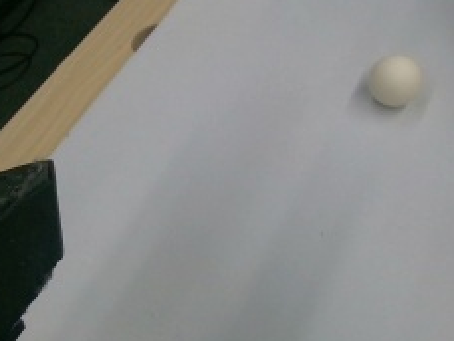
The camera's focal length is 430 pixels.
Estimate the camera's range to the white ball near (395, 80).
31.9 cm
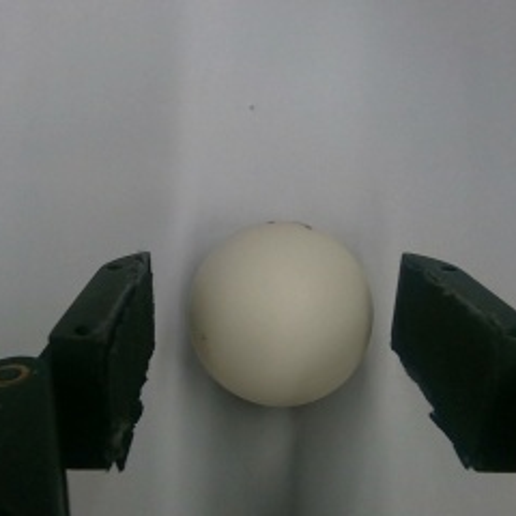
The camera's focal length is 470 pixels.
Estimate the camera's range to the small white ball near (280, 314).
8.7 cm
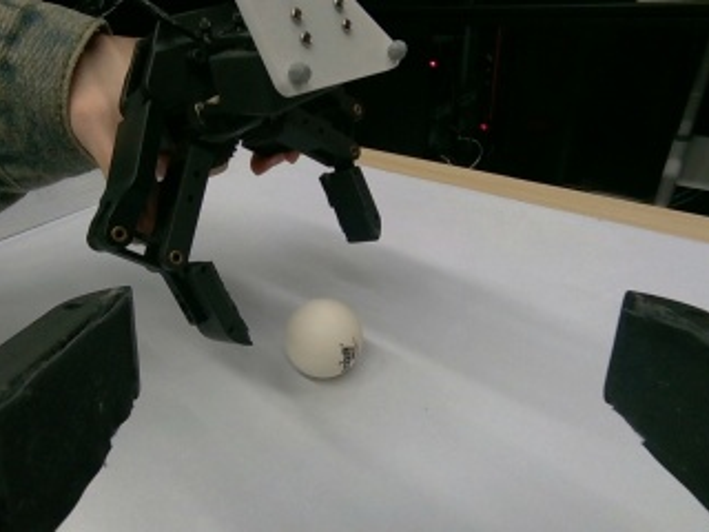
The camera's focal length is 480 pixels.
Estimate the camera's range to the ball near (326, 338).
22.9 cm
